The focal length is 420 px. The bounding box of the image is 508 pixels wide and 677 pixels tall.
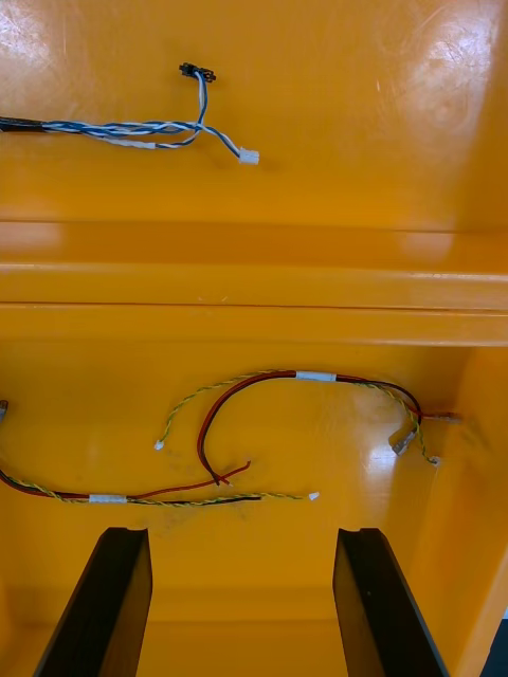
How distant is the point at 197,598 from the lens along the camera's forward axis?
0.312 m

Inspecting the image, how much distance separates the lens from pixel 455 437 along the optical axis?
255mm

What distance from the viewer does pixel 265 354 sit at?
0.767 feet

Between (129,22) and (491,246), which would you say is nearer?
(129,22)

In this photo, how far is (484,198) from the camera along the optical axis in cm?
20.6

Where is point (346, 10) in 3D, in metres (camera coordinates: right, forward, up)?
(0.042, 0.171, 0.136)

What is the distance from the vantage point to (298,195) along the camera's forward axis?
20.0 cm

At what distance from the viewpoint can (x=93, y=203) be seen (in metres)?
0.198

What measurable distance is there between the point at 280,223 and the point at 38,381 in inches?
6.25

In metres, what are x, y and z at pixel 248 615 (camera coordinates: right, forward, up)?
(0.002, 0.323, -0.216)

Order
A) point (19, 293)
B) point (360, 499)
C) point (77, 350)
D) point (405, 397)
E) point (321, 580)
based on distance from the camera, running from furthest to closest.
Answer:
point (321, 580) > point (360, 499) > point (405, 397) > point (77, 350) > point (19, 293)

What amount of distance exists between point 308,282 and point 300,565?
241 mm

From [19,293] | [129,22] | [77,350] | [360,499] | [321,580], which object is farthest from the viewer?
[321,580]

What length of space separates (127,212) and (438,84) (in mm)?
153

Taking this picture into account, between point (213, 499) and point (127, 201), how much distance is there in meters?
0.190

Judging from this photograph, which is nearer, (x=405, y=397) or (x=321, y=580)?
(x=405, y=397)

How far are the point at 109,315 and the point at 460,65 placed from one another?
18.5 cm

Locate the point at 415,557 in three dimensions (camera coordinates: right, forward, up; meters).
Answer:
(0.126, 0.305, -0.162)

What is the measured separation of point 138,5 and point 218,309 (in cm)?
13.0

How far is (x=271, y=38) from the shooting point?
0.174 m

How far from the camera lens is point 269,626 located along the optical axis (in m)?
0.324

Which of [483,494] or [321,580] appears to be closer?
[483,494]

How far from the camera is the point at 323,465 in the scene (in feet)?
0.876
